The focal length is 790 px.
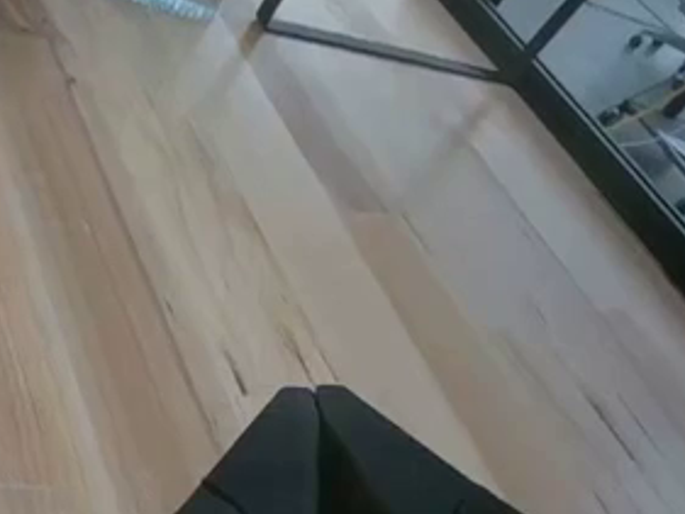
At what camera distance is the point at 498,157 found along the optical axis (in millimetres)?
445

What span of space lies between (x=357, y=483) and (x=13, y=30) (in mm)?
263

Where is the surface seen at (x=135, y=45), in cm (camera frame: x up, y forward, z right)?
(8.9, 32.4, -8.7)

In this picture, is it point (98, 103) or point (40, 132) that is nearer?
point (40, 132)

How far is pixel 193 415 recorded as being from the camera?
0.21 meters

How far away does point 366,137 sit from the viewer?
1.241ft

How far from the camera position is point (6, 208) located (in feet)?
0.73

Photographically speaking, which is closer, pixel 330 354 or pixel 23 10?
pixel 330 354

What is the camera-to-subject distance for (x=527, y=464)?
28.0cm

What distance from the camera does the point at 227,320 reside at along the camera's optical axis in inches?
9.64

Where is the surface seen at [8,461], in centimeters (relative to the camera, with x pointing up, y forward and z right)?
(-4.7, 17.3, -7.7)

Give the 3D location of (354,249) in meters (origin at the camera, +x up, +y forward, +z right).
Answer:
(0.003, 0.310, 0.004)

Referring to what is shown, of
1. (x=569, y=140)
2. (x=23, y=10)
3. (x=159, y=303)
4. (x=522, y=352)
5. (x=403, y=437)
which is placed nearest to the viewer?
(x=403, y=437)

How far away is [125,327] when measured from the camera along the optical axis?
0.720 feet

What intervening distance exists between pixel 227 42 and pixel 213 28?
0.035 feet

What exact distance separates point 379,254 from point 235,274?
0.07 m

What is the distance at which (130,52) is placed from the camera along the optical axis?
317 millimetres

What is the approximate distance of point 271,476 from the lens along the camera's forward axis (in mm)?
76

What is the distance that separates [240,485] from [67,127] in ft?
0.72

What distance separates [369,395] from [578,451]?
0.09 m

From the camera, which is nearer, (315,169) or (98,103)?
(98,103)

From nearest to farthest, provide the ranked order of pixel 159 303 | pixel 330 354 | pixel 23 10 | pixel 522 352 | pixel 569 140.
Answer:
pixel 159 303 → pixel 330 354 → pixel 23 10 → pixel 522 352 → pixel 569 140

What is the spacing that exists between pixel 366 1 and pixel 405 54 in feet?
0.18
